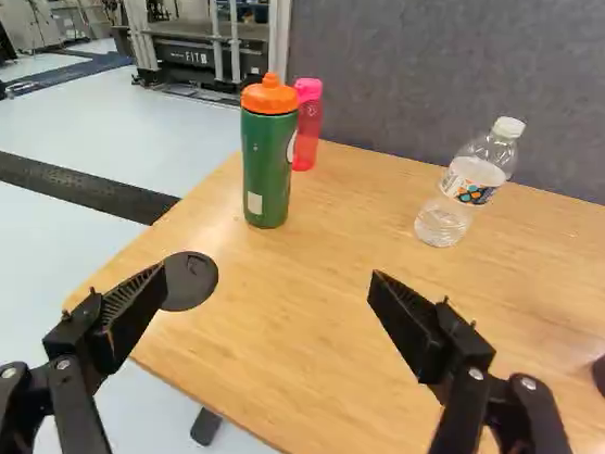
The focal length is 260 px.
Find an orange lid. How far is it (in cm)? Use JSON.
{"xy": [269, 98], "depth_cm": 29.5}
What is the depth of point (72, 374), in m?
0.097
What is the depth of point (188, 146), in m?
2.087
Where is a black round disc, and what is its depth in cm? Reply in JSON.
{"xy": [190, 281], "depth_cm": 34.5}
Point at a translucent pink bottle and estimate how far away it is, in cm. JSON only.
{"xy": [307, 134], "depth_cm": 50.6}
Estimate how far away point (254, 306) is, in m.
0.322
